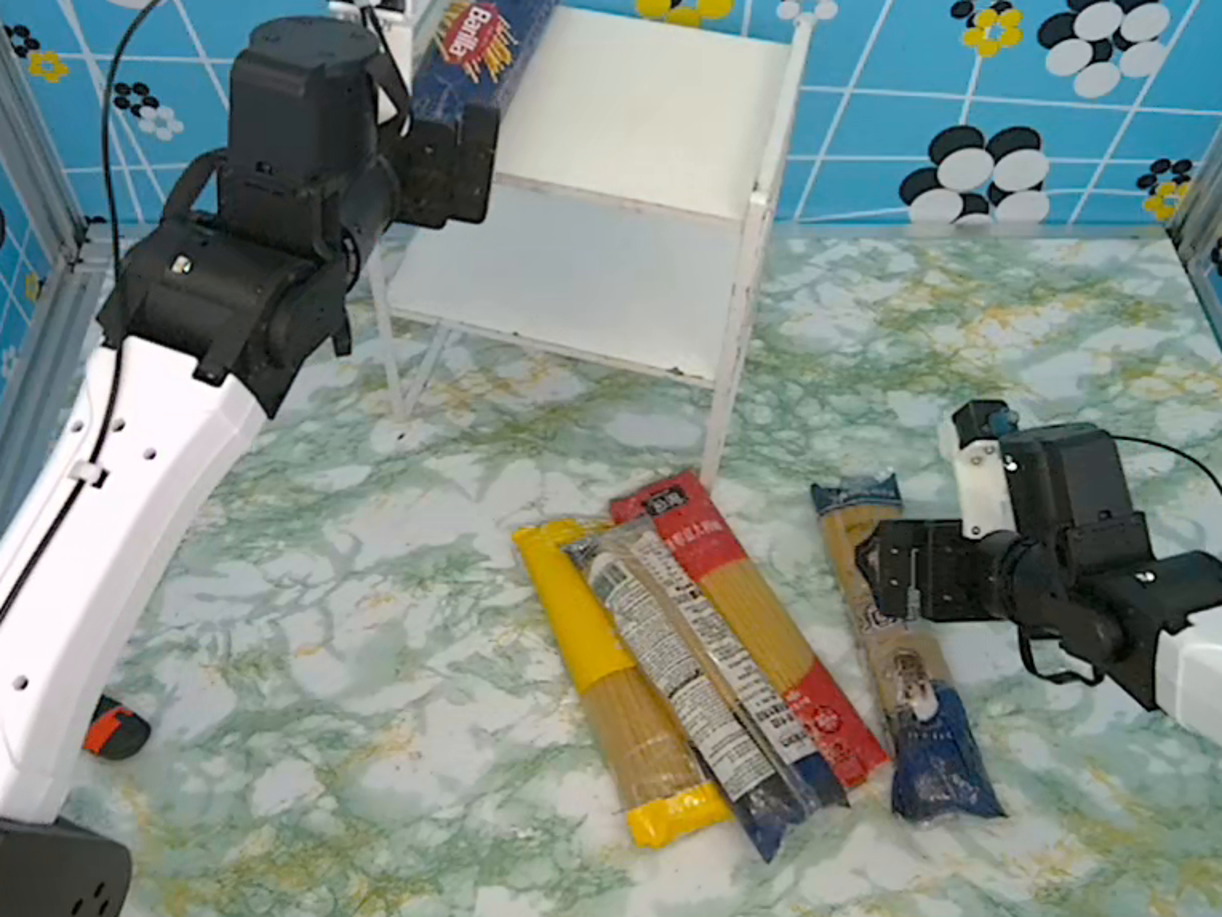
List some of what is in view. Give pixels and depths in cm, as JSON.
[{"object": "red spaghetti bag", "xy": [674, 509], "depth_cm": 97.8}, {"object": "white two-tier shelf", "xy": [621, 213], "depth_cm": 78.8}]
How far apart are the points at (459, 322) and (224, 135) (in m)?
0.400
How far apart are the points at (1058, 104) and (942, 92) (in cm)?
10.8
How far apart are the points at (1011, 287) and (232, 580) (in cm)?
79.5
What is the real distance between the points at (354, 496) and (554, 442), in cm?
18.4
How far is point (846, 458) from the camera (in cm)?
105.2
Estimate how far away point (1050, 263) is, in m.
1.199
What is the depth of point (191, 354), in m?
0.473
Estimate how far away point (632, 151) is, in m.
0.815
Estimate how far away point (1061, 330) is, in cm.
114.6
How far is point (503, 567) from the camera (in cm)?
98.6
